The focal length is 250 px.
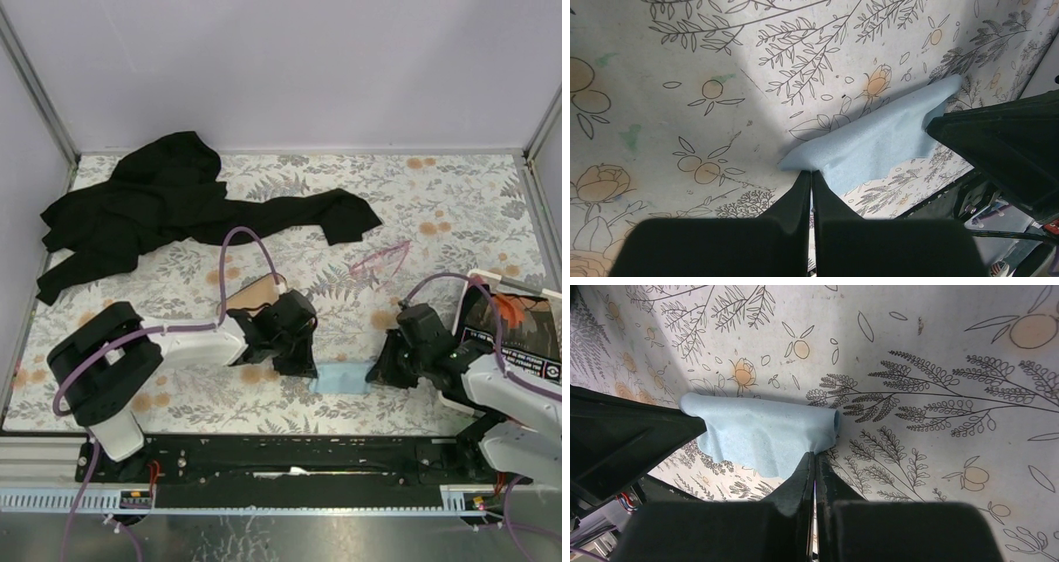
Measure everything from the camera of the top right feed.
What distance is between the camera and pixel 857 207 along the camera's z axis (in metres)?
0.20

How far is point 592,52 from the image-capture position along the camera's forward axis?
7.8cm

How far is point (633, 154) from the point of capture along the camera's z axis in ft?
0.33

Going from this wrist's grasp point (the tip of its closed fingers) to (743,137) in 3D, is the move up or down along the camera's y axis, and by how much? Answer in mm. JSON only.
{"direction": "up", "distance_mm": 21}

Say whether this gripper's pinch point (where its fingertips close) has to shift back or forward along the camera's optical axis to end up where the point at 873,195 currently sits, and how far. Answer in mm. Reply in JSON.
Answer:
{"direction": "forward", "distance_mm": 55}

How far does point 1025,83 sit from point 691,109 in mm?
294

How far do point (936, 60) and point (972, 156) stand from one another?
0.07 metres

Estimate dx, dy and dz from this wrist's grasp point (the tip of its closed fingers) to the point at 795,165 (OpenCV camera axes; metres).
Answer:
(-0.009, -0.005, -0.010)

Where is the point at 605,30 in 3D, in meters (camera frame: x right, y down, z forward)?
(-0.066, -0.035, 0.077)

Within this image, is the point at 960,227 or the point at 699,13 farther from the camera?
the point at 699,13

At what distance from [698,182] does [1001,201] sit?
0.45 m

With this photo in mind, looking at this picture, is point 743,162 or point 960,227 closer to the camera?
point 960,227

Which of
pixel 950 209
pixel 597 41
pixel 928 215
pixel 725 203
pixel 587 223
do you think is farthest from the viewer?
pixel 950 209

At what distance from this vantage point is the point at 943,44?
6.14 inches

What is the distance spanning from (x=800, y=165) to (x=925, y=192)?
16.8 cm

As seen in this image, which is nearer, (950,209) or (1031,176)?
(1031,176)

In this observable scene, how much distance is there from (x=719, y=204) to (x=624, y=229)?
42 millimetres

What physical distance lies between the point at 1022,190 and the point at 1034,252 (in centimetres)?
74.4

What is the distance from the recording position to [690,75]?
9.5 centimetres

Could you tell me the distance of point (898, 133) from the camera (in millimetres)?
169

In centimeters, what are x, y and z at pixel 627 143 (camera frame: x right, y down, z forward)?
(-7.3, 0.1, 9.6)

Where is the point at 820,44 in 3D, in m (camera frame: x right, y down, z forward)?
(0.002, -0.045, 0.115)

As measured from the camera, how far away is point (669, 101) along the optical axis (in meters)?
0.10

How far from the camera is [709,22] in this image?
9.0 cm

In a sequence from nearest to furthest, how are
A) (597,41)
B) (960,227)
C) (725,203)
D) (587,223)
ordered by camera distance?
1. (960,227)
2. (597,41)
3. (587,223)
4. (725,203)

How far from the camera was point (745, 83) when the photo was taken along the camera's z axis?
10.7 centimetres

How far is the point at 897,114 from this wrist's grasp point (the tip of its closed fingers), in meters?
0.06
